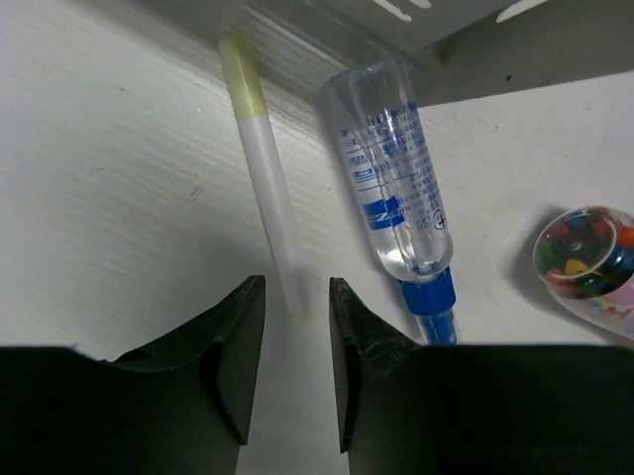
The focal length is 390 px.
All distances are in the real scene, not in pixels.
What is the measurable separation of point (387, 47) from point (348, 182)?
0.06 m

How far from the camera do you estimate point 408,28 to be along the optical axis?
12.4cm

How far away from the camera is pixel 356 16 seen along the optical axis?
0.480 ft

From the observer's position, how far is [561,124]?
0.18 m

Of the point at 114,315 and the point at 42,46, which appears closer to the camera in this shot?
the point at 42,46

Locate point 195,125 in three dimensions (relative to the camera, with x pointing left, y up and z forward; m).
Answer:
(0.047, 0.048, 0.159)

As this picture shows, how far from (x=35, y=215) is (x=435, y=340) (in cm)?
18.2

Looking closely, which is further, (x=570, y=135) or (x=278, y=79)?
(x=570, y=135)

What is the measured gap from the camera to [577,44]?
78 mm

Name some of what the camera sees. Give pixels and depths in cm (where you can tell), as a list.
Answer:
- pink cylinder [589, 257]: 16.2 cm
- tabletop [110, 198]: 16.1 cm
- thin white pen [265, 189]: 16.8 cm
- blue-clear pen [396, 189]

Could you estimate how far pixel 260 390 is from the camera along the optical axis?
19.3 cm

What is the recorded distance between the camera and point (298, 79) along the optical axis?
0.16 m

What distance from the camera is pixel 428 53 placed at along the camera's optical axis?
0.539 ft

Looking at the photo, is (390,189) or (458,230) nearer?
(390,189)

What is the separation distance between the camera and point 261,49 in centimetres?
15.6

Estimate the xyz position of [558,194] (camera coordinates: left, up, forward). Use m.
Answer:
(-0.124, 0.023, 0.192)

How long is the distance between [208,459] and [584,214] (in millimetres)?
183

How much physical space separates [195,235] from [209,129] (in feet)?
0.15
